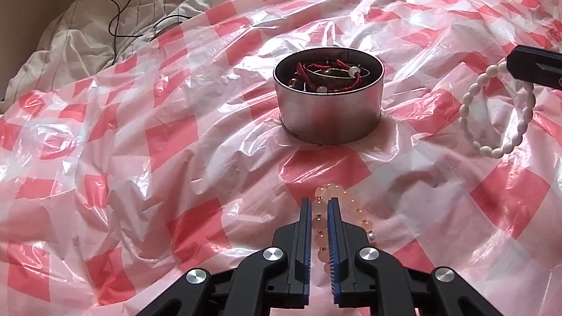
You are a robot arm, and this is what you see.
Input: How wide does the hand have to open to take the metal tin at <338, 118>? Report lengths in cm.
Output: 8.6
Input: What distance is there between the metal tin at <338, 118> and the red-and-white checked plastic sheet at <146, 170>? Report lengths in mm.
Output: 175
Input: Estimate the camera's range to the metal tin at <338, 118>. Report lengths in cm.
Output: 19.1
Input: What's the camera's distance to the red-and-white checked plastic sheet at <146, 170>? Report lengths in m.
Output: 0.184
